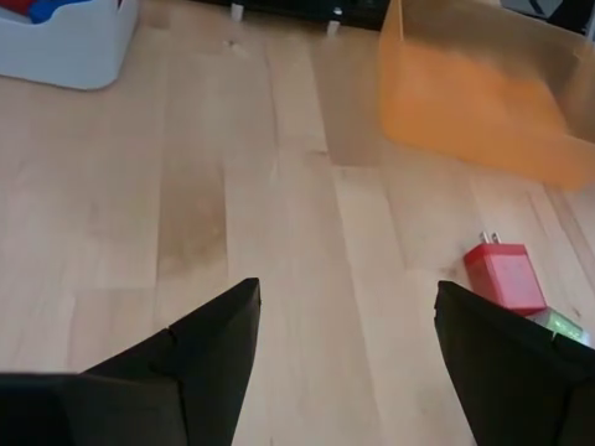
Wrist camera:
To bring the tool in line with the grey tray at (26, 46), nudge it left.
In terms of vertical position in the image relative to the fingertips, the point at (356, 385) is further down.
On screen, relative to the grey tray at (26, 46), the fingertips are lower.
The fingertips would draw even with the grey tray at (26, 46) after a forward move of 0.212 metres.
